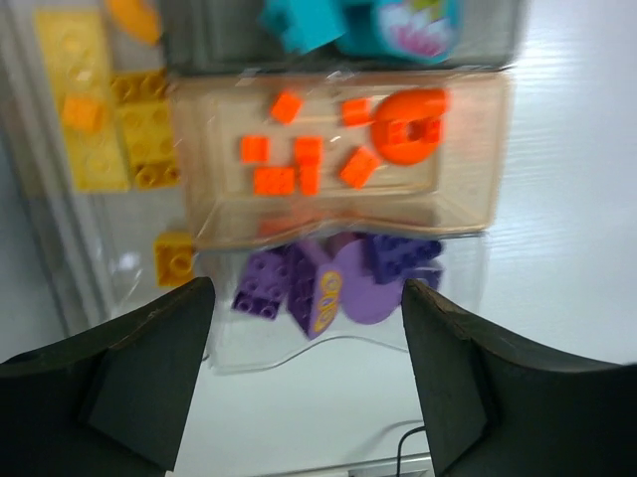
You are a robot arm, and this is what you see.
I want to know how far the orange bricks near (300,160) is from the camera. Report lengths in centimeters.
24.3
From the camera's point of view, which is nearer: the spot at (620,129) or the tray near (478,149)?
tray near (478,149)
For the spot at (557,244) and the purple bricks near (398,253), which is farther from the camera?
spot at (557,244)
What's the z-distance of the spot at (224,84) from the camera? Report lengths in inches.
6.9
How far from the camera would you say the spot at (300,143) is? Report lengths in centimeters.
24.2
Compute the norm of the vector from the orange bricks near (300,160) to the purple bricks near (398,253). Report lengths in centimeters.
8.4
